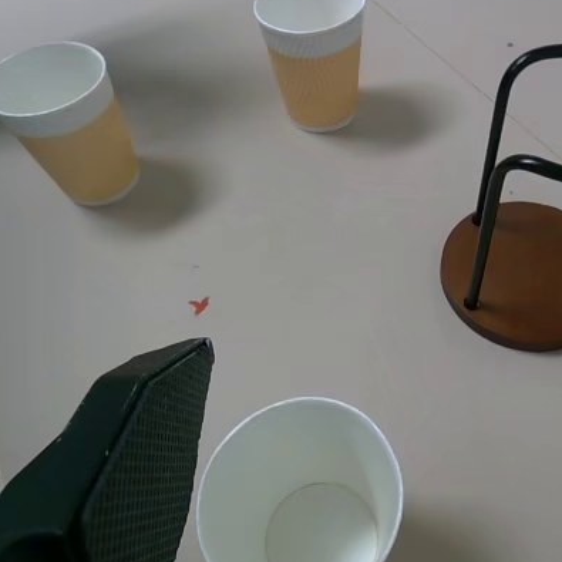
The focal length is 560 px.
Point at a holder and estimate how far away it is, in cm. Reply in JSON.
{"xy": [534, 303], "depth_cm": 31.6}
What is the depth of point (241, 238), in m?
0.36
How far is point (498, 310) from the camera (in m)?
0.32
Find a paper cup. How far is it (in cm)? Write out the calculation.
Position in the image: (50, 91)
Edge pixels: (33, 155), (110, 83)
Span in the image = sqrt((110 - 33)^2 + (155 - 83)^2) = 105 px
True span: about 6.3 cm
Distance from the camera = focal length * true span / span in the image = 560 * 6.3 / 105 = 33.6 cm
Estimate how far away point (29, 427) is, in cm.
29.8
